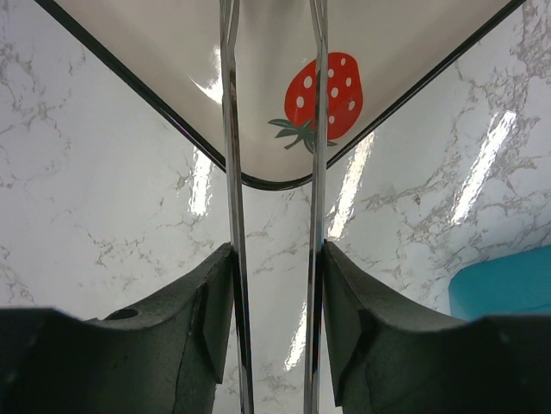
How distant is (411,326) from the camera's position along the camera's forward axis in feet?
0.20

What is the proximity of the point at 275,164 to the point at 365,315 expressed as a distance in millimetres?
156

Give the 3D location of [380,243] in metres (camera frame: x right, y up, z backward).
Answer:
(0.077, -0.027, -0.260)

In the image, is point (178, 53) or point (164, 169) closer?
point (178, 53)

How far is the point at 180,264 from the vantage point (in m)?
0.26

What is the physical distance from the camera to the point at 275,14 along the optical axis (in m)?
0.18

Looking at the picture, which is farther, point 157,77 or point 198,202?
point 198,202

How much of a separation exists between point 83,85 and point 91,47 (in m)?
0.03

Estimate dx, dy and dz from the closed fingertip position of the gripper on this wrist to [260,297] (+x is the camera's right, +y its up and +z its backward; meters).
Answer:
(-0.015, -0.055, -0.133)

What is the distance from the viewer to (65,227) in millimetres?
246

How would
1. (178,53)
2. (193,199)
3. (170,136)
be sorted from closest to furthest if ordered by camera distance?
(178,53), (170,136), (193,199)

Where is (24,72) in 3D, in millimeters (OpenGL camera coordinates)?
(-151, 80, -197)

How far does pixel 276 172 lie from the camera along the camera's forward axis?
218 millimetres

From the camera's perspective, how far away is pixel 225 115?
0.683 feet

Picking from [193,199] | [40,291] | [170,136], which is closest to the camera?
[170,136]

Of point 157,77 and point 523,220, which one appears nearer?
point 157,77

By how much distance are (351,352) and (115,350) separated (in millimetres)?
57

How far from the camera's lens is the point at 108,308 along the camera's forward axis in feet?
0.93

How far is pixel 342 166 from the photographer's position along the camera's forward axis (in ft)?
0.76

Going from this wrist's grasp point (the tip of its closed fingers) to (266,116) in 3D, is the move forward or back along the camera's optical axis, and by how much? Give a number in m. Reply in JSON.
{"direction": "forward", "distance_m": 0.060}

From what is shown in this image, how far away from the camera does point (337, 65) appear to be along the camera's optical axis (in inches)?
7.76

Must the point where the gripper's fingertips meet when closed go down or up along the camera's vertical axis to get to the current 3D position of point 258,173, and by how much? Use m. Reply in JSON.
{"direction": "up", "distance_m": 0.041}

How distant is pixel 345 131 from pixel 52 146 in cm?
18.9

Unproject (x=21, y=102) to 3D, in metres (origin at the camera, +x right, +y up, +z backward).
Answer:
(-0.159, 0.065, -0.205)

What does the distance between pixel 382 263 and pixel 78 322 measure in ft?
0.83

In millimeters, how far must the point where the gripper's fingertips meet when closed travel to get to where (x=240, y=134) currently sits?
95

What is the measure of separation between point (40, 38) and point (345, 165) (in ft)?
0.65
